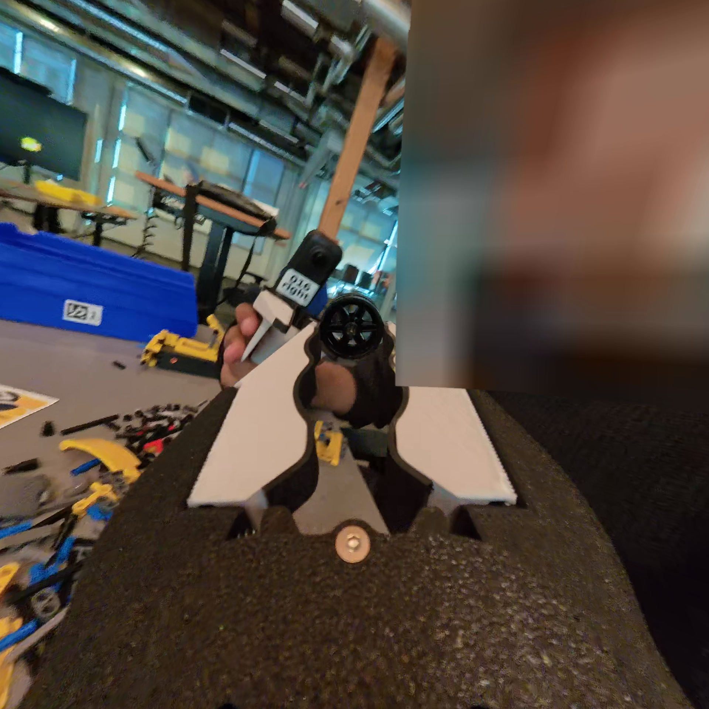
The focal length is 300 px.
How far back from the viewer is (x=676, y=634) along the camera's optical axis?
0.179 m

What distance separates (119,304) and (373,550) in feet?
1.786

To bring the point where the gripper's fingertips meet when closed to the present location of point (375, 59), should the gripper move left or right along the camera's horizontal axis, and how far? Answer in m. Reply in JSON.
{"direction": "right", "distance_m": 0.176}

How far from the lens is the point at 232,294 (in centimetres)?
221.5

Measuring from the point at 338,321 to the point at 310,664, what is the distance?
0.389ft

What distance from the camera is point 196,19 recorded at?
11.068 feet

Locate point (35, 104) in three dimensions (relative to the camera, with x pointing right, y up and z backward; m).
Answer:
(-4.289, 3.361, -3.996)

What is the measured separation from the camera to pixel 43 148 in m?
4.160

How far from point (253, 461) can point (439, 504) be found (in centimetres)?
4.3

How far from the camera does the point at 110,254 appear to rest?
1.873ft

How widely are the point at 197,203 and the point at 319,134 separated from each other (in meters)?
4.082

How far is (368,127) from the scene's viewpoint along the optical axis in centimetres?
264.0

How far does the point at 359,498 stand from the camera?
31.6 cm

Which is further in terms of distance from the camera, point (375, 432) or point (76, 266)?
point (375, 432)

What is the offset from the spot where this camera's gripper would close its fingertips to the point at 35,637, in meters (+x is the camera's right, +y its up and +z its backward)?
(-0.147, -0.145, 0.015)

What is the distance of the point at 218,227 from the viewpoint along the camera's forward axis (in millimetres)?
1617

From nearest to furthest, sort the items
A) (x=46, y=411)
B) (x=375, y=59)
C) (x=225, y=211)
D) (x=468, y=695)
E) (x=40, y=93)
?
(x=468, y=695), (x=46, y=411), (x=225, y=211), (x=375, y=59), (x=40, y=93)

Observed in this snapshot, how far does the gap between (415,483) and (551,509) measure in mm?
28

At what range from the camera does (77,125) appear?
4.226 meters

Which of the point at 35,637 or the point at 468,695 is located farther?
the point at 35,637

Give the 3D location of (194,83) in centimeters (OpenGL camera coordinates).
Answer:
(-223.6, 379.7, -416.4)

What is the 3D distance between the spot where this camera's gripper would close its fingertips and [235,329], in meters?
0.188

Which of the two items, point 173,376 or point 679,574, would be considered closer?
point 679,574

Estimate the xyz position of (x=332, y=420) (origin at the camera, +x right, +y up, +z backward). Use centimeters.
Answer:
(-3.5, -10.2, -46.0)

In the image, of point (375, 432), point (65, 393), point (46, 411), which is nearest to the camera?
point (46, 411)

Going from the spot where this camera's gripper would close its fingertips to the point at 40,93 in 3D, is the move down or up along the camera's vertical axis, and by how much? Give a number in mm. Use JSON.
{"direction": "up", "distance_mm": 3484}

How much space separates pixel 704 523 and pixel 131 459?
0.405 m
